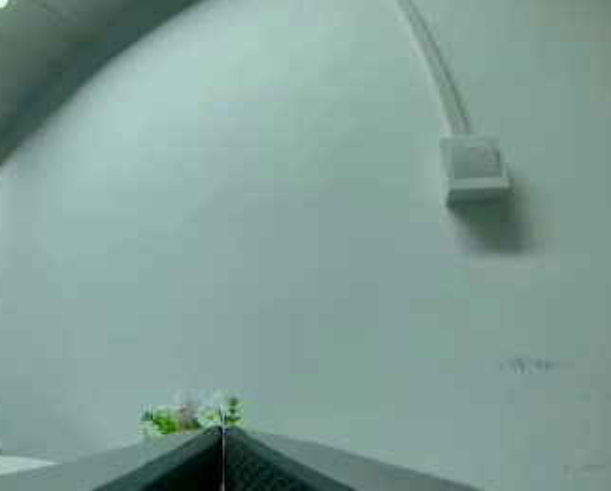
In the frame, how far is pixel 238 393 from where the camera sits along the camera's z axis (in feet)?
1.42

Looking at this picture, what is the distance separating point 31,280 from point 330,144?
113.0cm

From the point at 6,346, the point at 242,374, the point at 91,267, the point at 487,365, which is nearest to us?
the point at 487,365

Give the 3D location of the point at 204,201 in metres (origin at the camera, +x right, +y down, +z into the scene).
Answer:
(-0.203, -0.096, 0.563)

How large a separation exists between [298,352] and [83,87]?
139.7 centimetres

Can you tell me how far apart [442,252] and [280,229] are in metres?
0.26

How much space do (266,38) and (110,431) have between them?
3.417 feet

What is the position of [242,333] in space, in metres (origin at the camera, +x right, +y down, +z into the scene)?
(-0.105, 0.150, 0.462)

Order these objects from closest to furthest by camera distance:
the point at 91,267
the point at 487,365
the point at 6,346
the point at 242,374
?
the point at 487,365
the point at 242,374
the point at 91,267
the point at 6,346

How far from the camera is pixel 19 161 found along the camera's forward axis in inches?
42.45

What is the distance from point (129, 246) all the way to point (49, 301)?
441 mm

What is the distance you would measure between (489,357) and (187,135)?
2.372 ft

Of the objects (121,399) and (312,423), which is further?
(121,399)

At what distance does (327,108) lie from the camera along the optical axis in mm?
534

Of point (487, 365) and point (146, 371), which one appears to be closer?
point (487, 365)

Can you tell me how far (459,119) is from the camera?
0.46 metres

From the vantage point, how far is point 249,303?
475 mm

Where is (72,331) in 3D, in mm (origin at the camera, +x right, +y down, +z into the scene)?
(-652, 230, 603)

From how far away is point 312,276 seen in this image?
0.46 m

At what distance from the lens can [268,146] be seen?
1.805ft

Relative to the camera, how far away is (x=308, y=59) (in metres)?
0.58

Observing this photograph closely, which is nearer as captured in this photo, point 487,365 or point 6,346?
point 487,365

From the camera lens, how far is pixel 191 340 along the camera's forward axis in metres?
0.49
